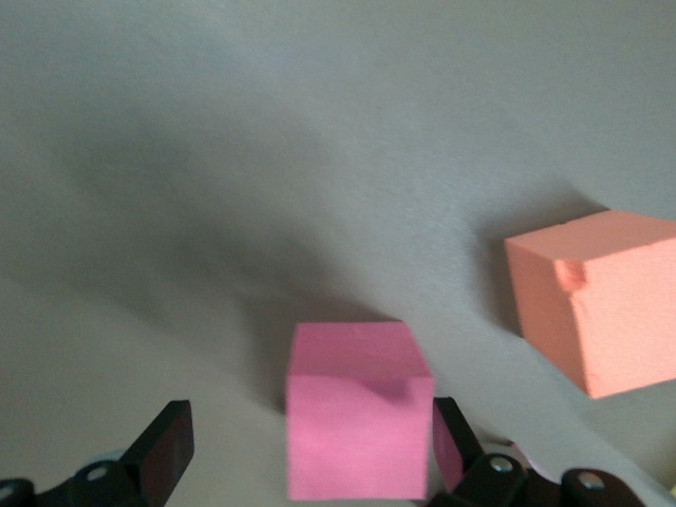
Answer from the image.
Q1. How much higher or lower than the tool line is the pink block at (360, 382), as seen by the wrist camera in m? Positive means up.
A1. 0.010

Q2. What distance is the orange block at (595, 275) from the robot's fingertips in m?
A2. 0.121

Q3. Give me the side offset to the pink block at (360, 382), measured from the fingertips. In m, please. Use signs: + is right.
A3. 0.019

